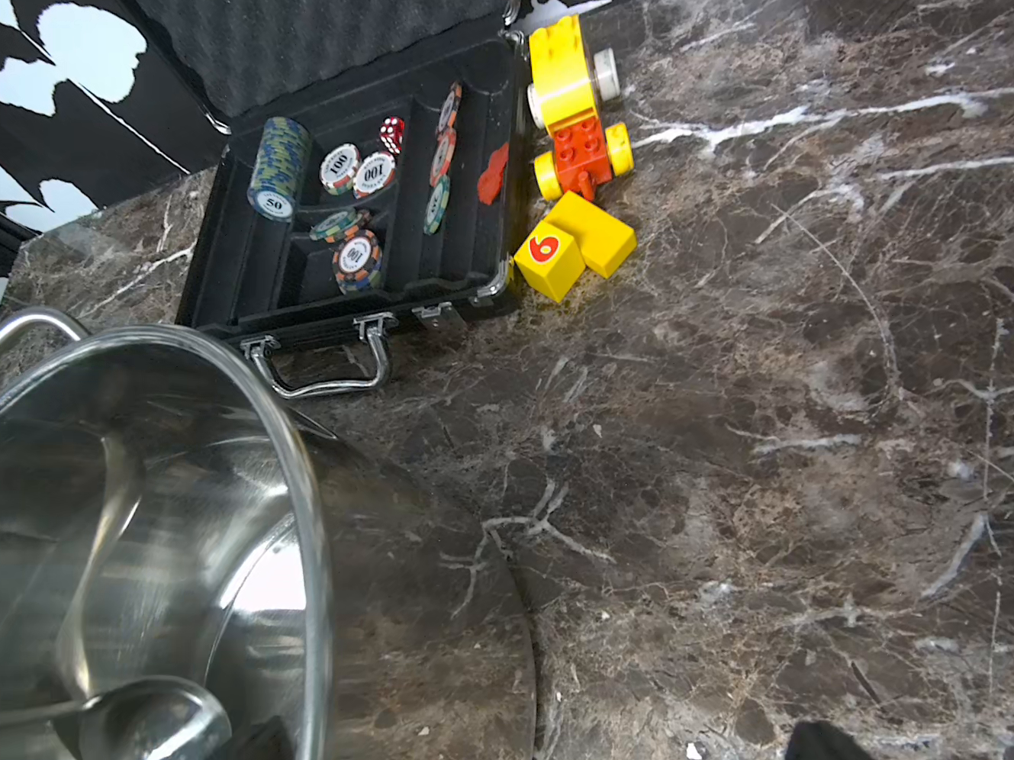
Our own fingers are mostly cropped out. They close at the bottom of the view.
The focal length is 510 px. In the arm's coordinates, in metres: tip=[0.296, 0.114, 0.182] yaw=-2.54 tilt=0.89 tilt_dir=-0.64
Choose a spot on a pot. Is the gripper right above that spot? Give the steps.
Pot: pixel (138, 527)
Going straight down, the gripper lands at: (668, 692)
Error right in the picture: about -0.257 m
Error up in the picture: about 0.072 m
Picture right, in the arm's axes = (cos(yaw), sin(yaw)) = (cos(-2.54), sin(-2.54)) = (-0.824, -0.566)
Picture up, in the arm's axes = (-sin(yaw), cos(yaw)) = (0.566, -0.824)
Move = error right * picture right + error up * picture up = -0.257 * (-0.824, -0.566) + 0.072 * (0.566, -0.824) = (0.253, 0.086) m
New position = tip + move = (0.296, 0.114) + (0.253, 0.086) = (0.549, 0.200) m
Distance to move = sqrt(0.253^2 + 0.086^2) = 0.267 m
Lined up (within 0.02 m)? 0.267 >= 0.02, so no
